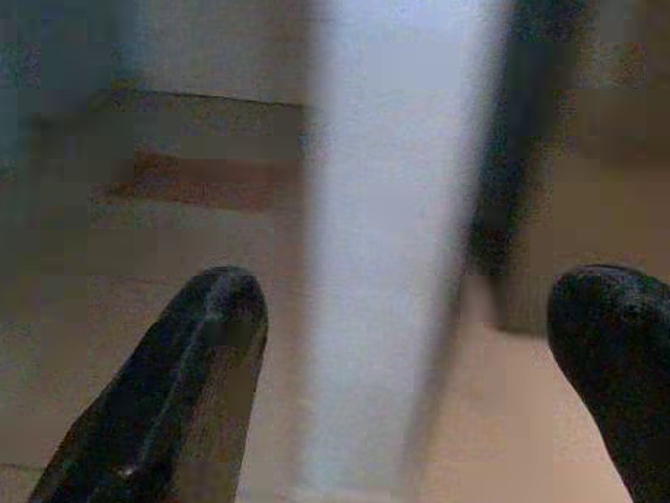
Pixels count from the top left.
Input: which one closer to camera, point [533, 127] or point [348, 446]? Reply in plain English.
Output: For point [533, 127] versus point [348, 446], closer to the camera is point [348, 446].
Input: How far does point [312, 337] lie from the point of view of this shot? (Unit: millimetres) Reply in plain English.
Output: The range from the camera to point [312, 337] is 649 mm.
Input: Between point [385, 191] and point [153, 443], what's closest to the camera? Reply in plain English.
Output: Of point [385, 191] and point [153, 443], the camera is closer to point [153, 443].
Input: Give me the depth of point [481, 85]. (Unit: millimetres) Reply in plain English.
Output: In this image, the depth of point [481, 85] is roughly 481 mm.
